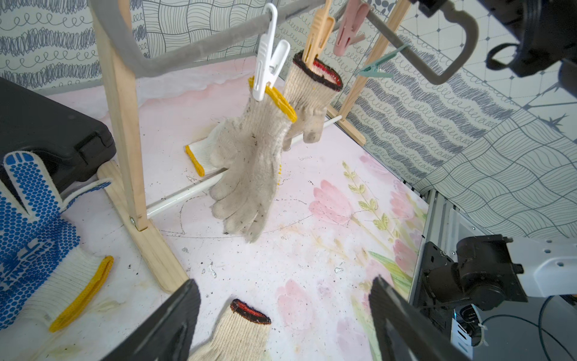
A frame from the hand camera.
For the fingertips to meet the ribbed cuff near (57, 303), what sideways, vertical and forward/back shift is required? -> Left: 247 mm, down: 128 mm and forward: 75 mm.
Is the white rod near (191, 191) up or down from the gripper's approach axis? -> Down.
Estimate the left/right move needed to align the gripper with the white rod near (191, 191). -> Left: 151 mm.
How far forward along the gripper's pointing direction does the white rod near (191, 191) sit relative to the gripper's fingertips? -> 219 mm.
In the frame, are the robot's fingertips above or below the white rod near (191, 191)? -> Below.
